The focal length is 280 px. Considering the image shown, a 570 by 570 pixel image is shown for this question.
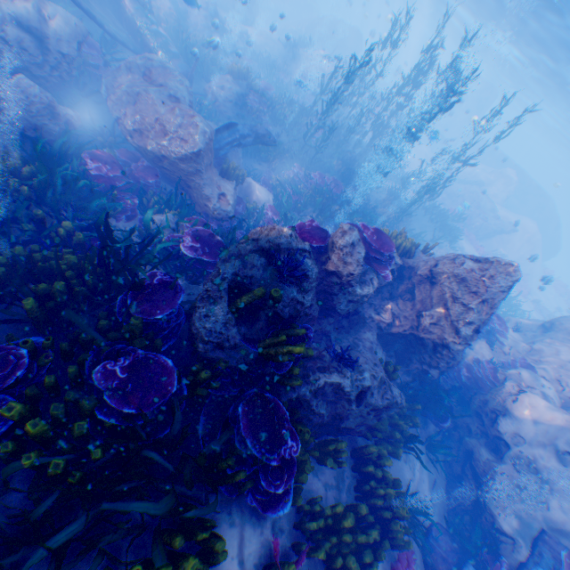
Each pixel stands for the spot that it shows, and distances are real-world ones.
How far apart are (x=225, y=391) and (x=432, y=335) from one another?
237 inches

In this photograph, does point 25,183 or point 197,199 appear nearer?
point 25,183

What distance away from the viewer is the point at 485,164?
38.0 meters

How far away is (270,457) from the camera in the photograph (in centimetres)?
362

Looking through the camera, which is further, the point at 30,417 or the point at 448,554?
the point at 448,554

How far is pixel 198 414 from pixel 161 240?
14.3 ft

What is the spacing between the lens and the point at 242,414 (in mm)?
3811

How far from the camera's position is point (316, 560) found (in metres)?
4.48

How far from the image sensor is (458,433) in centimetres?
970

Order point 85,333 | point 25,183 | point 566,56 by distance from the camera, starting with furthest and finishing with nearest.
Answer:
point 566,56 > point 25,183 > point 85,333

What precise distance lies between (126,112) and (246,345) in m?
8.60

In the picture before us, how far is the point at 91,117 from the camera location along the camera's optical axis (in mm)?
9352

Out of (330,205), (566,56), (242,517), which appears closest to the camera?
(242,517)

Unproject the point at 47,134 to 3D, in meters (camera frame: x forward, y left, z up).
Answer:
(7.42, 6.18, 3.93)

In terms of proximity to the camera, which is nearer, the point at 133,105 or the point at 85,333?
the point at 85,333

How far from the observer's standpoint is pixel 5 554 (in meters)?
2.59

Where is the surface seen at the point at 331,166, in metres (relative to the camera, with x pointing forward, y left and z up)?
(16.84, -2.76, 7.03)

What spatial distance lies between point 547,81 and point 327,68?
22225 mm

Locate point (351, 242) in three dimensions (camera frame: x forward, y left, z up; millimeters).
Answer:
(6000, -1397, 891)

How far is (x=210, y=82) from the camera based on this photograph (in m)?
14.8

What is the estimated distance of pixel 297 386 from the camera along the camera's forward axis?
4.78 metres

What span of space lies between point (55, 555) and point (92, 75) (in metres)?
13.9

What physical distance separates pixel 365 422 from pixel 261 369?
2598mm
